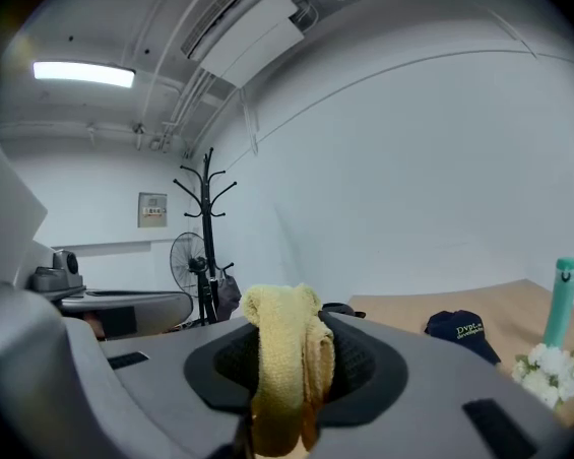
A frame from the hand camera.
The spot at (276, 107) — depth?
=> 136.8 centimeters
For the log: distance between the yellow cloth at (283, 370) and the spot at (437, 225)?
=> 95.0 centimeters
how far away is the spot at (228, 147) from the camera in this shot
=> 195.6 centimeters
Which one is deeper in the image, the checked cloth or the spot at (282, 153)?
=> not in view
